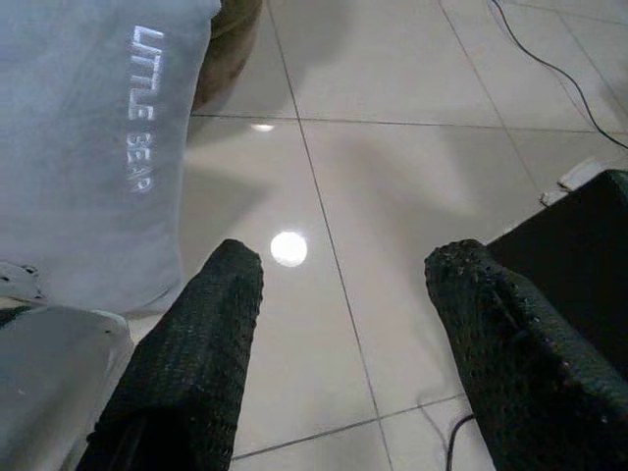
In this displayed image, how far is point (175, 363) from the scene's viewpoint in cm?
5.9

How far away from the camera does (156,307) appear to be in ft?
1.75

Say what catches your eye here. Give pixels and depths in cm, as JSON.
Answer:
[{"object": "pillow", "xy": [89, 147], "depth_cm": 35.8}]

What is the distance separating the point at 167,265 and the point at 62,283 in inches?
4.50

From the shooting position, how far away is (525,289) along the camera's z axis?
0.07 m

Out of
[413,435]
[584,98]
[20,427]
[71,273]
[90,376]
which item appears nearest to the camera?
[20,427]

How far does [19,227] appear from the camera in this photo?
1.301 feet

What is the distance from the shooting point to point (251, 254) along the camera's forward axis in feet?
0.32

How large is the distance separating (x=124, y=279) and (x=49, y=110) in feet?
0.69

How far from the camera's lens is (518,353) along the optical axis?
6.5 cm

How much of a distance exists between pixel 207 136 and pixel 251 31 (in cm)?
20.4

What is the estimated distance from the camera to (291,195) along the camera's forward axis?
751 mm

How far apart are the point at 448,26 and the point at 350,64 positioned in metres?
0.43

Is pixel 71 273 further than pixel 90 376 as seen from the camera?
Yes

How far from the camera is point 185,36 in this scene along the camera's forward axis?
0.35 metres

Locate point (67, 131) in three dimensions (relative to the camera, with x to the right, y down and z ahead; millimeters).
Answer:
(-216, -88, 346)

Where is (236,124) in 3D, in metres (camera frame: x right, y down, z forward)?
(-0.155, -0.216, 0.793)

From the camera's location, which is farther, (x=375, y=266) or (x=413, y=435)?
(x=375, y=266)
